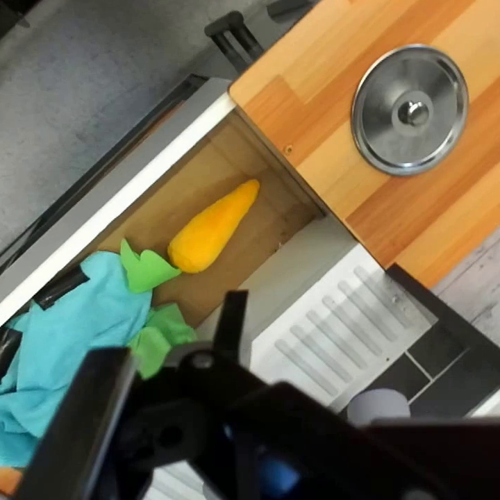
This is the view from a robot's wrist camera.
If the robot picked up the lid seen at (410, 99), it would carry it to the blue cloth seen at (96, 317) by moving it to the left in the frame.
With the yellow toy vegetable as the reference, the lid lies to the right in the picture.
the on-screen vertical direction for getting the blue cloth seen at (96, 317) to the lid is up
